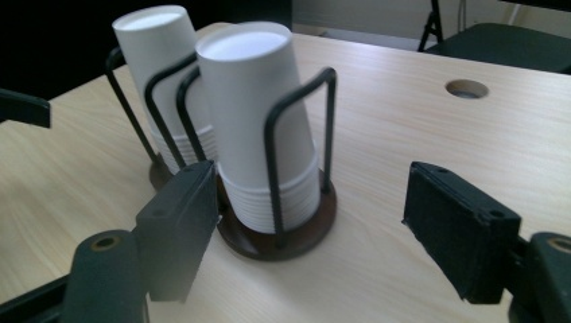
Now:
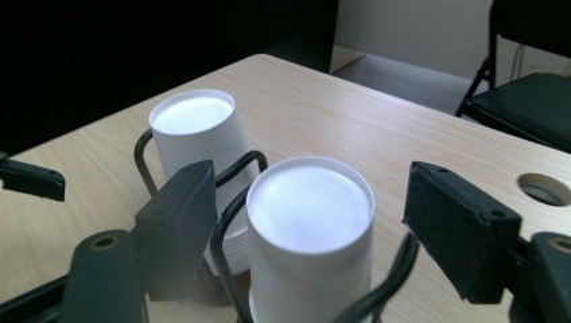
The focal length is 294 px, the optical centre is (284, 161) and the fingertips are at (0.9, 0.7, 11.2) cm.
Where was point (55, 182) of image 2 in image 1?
[41, 105]
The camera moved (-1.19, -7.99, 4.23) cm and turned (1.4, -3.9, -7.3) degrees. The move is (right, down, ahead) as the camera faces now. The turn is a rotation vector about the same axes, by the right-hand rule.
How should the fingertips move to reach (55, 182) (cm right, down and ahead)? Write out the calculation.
Match in image 1: (41, 105)
Lens distortion: small
With the camera's turn undone = (41, 105) rotated by (-1.4, 3.9, 7.3) degrees = (82, 88)
Parallax in y = 88 - 182 = -94 px
Pixels from centre = 88 - 161 = -73 px
Depth = (focal length · move down - pixels from centre · move ahead) / parallax = (294 · (-7.99) - (-73) · 4.23) / (-94) = (-2349.06 - (-308.79)) / (-94) = -2040.27 / (-94) = 21.7 cm
Right of the camera ≈ -17.1 cm
Down from the camera ≈ 1.6 cm
Offset = (right, down, depth) - fingertips = (-17.1, 1.6, 21.7) - (0.9, 0.7, 11.2) = (-18.0, 0.9, 10.5) cm
Between the fingers? no
